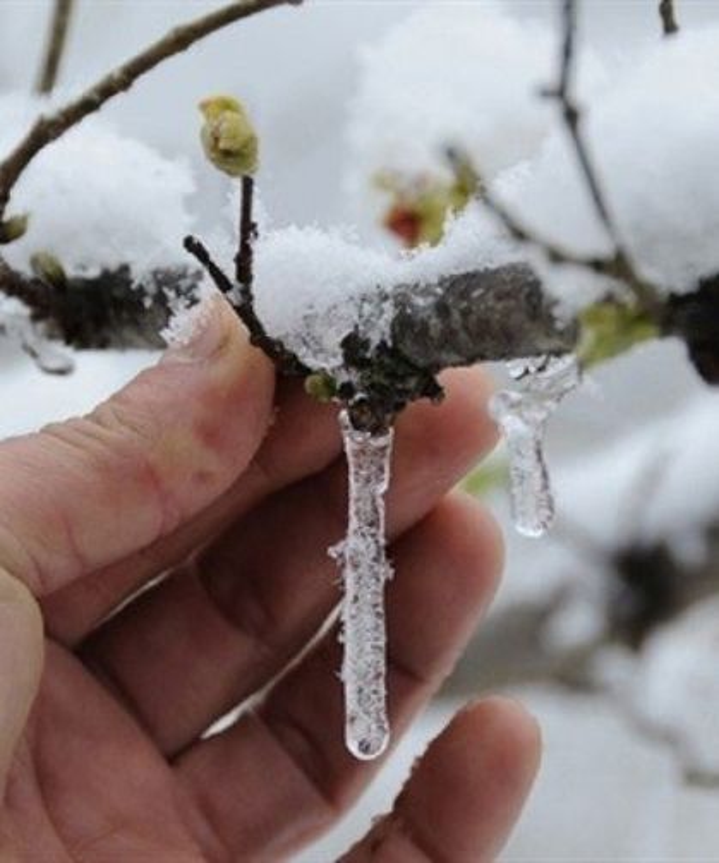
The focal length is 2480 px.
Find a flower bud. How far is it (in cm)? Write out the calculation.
Pixel: (229, 136)
Edges: (213, 96), (244, 175)
Span in the image = √((244 - 213)² + (175 - 96)²) = 85 px
Real span ≈ 1.1 cm
Distance = focal length · real span / span in the image = 2480 · 1.1 / 85 = 32.1 cm
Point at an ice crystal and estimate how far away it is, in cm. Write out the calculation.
Pixel: (366, 591)
Edges: (345, 412), (366, 759)
Span in the image = √((366 - 345)² + (759 - 412)²) = 348 px
Real span ≈ 5.3 cm
Distance = focal length · real span / span in the image = 2480 · 5.3 / 348 = 37.8 cm
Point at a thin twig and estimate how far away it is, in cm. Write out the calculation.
Pixel: (246, 311)
Edges: (186, 237), (302, 376)
Span in the image = √((302 - 186)² + (376 - 237)²) = 181 px
Real span ≈ 2.6 cm
Distance = focal length · real span / span in the image = 2480 · 2.6 / 181 = 35.6 cm
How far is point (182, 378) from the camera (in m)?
0.384
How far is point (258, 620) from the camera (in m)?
0.456
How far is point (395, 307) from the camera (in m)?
0.346
